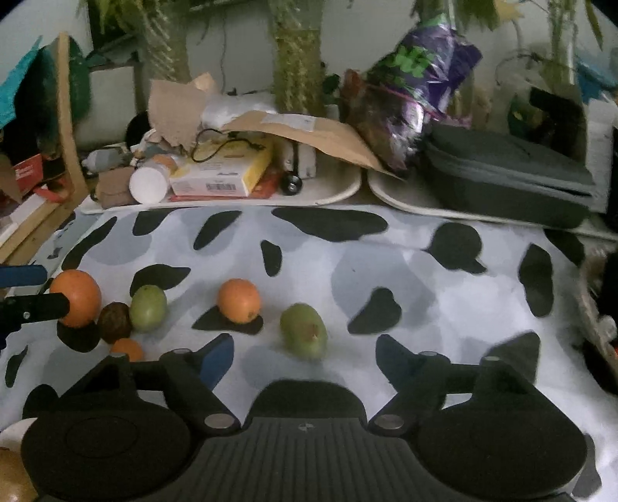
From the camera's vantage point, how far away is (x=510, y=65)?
1.796ft

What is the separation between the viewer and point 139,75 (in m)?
0.715

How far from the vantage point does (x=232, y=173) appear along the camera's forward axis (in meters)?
0.312

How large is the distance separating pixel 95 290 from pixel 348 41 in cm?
86.7

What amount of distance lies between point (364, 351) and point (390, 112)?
10.17 inches

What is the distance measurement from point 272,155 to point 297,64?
0.144 meters

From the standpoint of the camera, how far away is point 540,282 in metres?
0.189

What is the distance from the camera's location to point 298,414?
14.7 centimetres

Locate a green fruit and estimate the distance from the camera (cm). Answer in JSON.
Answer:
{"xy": [303, 335], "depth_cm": 16.9}

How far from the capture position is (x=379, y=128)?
0.297 metres

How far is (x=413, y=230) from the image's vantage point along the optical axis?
0.252m

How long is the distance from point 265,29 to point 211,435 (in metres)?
1.004

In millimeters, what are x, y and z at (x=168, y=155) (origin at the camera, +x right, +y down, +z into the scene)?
(-185, -154, 339)

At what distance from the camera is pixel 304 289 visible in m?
0.214

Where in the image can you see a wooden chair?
[69, 116]

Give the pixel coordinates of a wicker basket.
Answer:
(595, 308)

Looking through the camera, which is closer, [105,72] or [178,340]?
[178,340]

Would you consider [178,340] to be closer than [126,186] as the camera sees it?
Yes

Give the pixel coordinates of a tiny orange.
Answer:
(123, 349)

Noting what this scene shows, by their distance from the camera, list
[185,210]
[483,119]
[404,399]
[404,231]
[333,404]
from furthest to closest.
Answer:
1. [483,119]
2. [185,210]
3. [404,231]
4. [333,404]
5. [404,399]

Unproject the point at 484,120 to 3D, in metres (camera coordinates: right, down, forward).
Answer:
(0.312, -0.259, 0.384)
